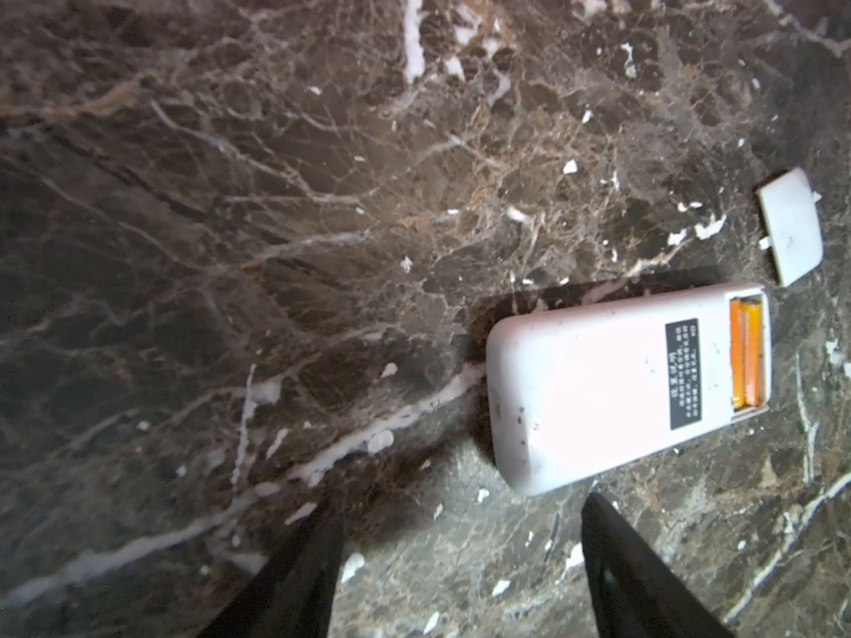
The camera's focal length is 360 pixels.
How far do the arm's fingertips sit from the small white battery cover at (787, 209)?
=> I'd put it at 0.205 meters.
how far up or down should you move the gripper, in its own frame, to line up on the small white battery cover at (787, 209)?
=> Go 0.050 meters up.
